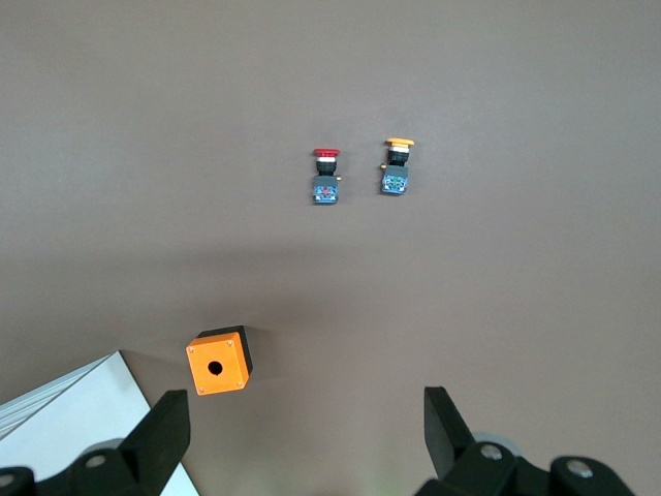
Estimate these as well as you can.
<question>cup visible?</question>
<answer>No.</answer>
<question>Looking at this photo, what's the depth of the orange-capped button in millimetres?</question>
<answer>564 mm.</answer>
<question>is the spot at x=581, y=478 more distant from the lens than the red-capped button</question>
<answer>No.</answer>
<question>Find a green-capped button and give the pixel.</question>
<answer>The camera can't see the green-capped button from here.</answer>
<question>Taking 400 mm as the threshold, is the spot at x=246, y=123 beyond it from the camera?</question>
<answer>Yes.</answer>
